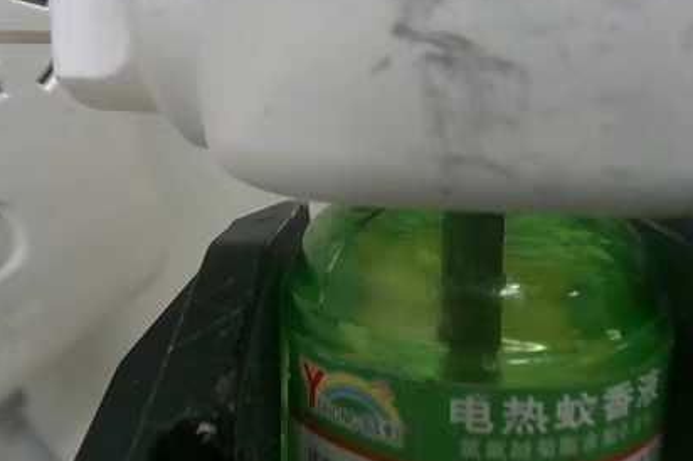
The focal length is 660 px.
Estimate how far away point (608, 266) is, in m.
0.068
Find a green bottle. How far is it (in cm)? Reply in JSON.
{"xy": [429, 404], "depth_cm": 5.9}
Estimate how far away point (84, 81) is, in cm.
6.9
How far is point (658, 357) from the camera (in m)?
0.065
